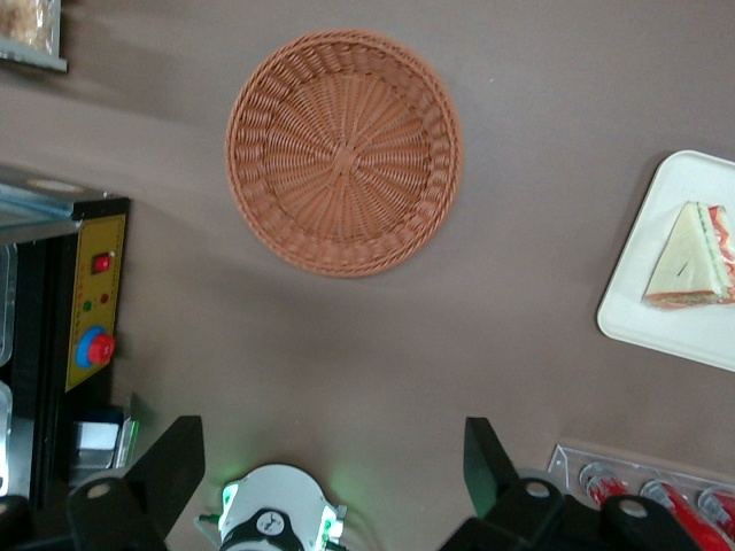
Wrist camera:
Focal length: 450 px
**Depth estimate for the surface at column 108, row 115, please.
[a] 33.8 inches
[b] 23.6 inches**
[b]

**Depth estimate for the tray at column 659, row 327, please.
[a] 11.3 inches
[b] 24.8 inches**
[b]

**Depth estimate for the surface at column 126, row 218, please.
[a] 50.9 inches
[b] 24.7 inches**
[b]

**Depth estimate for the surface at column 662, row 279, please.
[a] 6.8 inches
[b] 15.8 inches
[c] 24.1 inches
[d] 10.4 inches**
[c]

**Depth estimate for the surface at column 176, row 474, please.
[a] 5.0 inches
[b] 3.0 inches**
[a]

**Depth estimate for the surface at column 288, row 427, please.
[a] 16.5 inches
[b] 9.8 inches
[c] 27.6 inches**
[c]

